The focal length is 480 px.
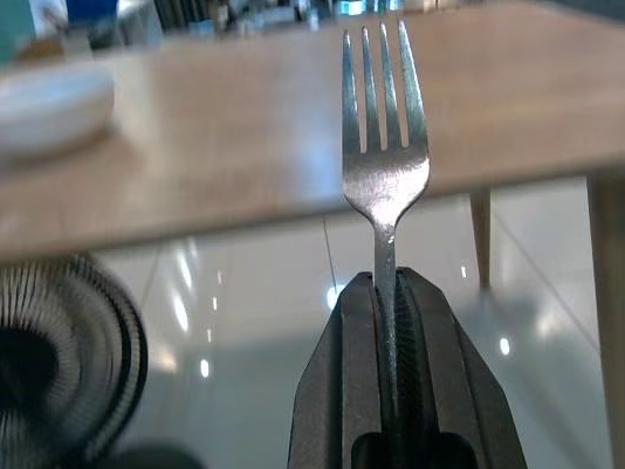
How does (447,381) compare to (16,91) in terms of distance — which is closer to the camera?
(447,381)

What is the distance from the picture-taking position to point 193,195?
369 millimetres

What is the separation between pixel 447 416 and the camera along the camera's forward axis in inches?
2.59

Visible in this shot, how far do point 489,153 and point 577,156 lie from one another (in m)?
0.064

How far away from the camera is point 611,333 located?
0.547 meters

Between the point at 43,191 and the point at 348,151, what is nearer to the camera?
the point at 348,151

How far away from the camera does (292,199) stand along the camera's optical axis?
0.348 meters

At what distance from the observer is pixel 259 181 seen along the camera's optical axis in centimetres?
37.3

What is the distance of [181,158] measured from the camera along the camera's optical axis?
42.5 cm

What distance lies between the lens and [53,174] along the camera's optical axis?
0.434 metres

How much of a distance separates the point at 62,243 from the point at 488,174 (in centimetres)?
31.6

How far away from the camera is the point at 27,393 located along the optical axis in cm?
58.4

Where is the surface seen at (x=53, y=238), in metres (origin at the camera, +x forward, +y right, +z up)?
(0.351, -0.188, -0.002)

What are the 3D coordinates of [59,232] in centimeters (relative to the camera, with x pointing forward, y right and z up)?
(35.7, -18.7, 0.2)

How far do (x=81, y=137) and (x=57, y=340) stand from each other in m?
0.270

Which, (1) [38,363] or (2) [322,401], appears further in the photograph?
(1) [38,363]

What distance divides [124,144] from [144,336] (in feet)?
0.947
